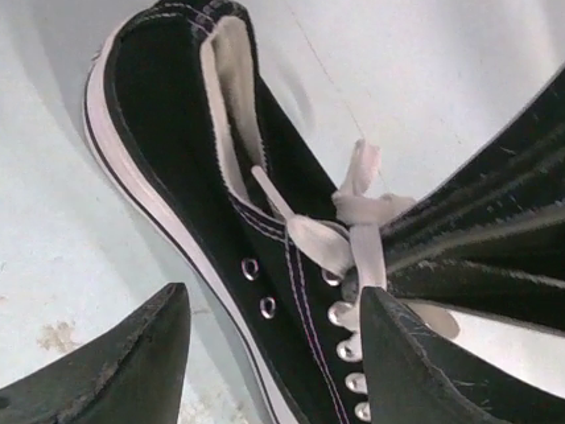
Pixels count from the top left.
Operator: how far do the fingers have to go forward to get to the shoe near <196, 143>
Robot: 2.2 inches
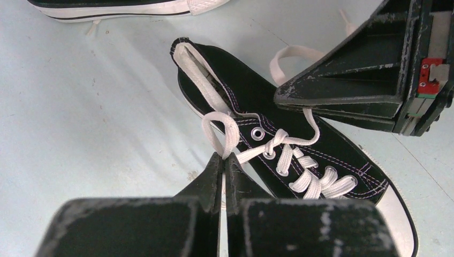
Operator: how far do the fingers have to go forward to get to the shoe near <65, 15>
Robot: 6.7 inches
